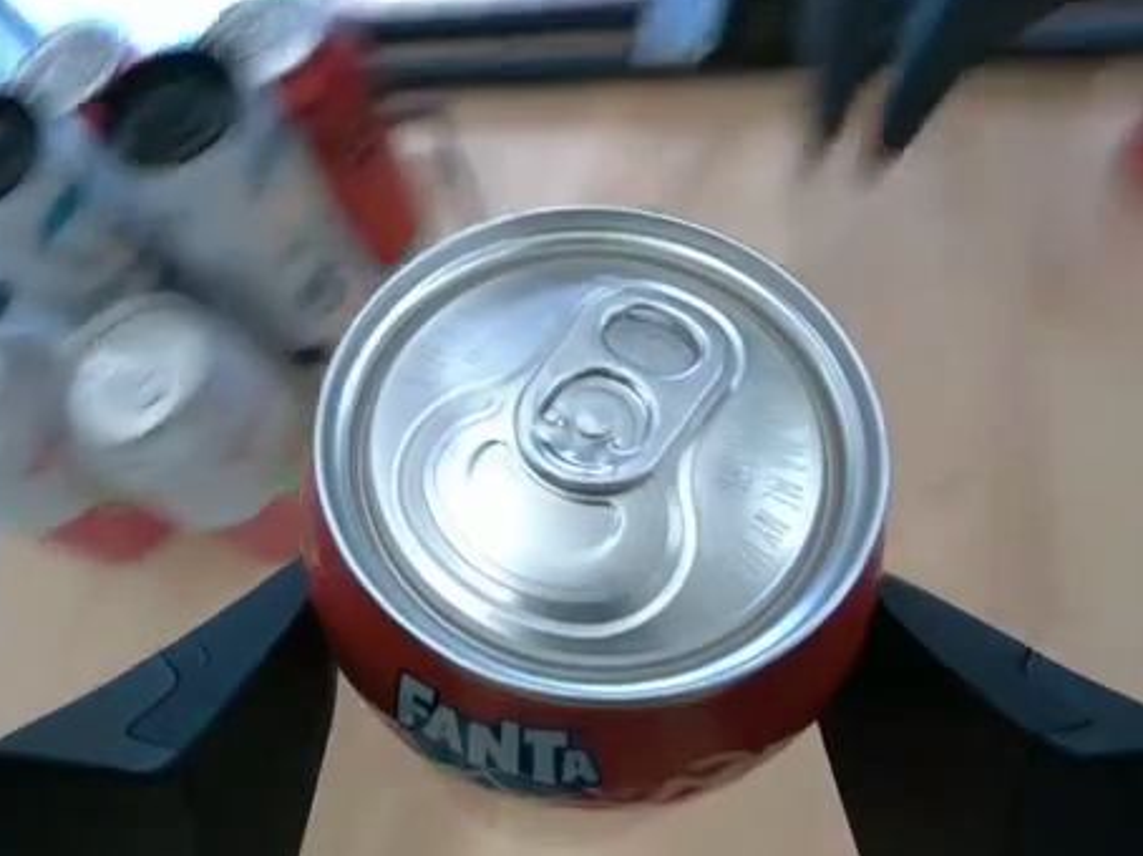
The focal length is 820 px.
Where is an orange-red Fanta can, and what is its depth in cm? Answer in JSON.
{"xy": [600, 497], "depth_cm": 7.5}
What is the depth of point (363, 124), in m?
0.33
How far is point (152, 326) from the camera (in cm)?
27.4
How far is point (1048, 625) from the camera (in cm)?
40.7
